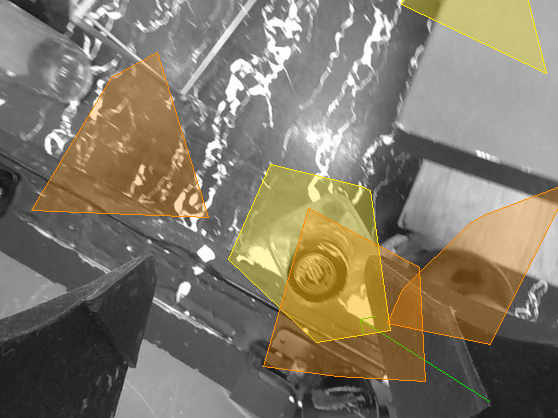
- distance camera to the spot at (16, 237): 505 millimeters.
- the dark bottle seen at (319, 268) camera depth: 172 millimeters.
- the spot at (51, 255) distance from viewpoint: 497 millimeters.
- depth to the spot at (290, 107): 453 millimeters.
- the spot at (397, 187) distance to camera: 437 millimeters.
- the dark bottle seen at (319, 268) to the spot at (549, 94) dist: 108 millimeters.
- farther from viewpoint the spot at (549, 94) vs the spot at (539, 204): The spot at (539, 204).
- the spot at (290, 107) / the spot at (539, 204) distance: 289 millimeters.
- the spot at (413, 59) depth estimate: 433 millimeters.
